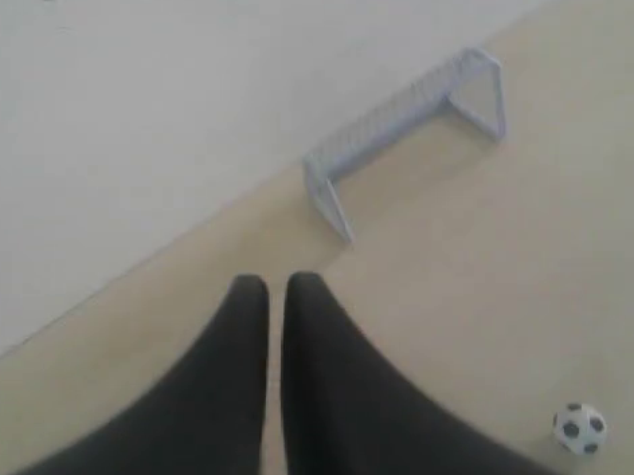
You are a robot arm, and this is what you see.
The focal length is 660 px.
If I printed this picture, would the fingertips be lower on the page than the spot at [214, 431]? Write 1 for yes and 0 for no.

0

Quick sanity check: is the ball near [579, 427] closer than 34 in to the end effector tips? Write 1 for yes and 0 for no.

1

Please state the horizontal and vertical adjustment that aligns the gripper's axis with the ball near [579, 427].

right 8.2 in, down 10.0 in

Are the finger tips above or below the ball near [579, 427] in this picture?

above

